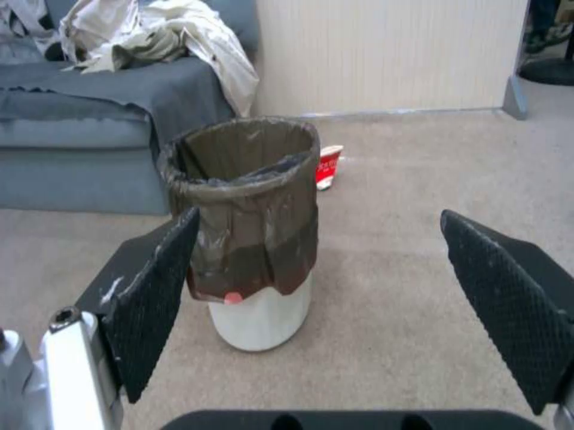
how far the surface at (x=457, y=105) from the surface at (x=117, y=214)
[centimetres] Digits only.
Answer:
138.5
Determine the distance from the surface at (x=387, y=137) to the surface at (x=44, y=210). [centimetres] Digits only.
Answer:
122.2
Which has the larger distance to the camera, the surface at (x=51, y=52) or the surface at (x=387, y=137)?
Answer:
surface at (x=51, y=52)
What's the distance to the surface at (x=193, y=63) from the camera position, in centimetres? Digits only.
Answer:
96.3
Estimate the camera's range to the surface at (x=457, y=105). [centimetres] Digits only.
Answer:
130.2
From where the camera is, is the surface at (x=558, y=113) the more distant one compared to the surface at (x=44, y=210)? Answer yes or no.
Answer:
Yes.
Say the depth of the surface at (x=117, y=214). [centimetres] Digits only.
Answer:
89.0
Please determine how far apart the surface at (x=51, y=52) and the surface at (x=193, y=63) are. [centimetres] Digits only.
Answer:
86.9
